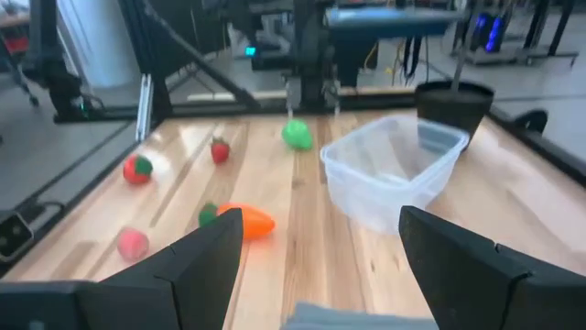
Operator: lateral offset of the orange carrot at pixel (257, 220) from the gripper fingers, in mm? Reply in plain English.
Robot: Centering the tool tip on the orange carrot at pixel (257, 220) calls for a sideways translation of 53 millimeters to the left.
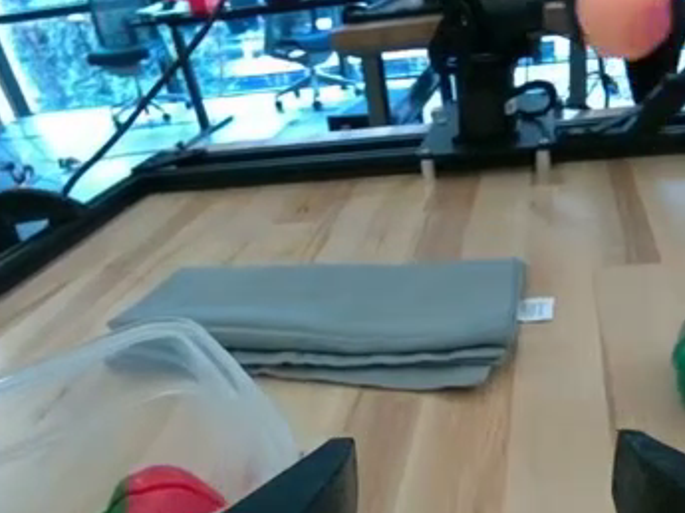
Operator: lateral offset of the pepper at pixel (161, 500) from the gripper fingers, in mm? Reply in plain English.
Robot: Centering the tool tip on the pepper at pixel (161, 500) calls for a sideways translation of 99 millimeters to the left.
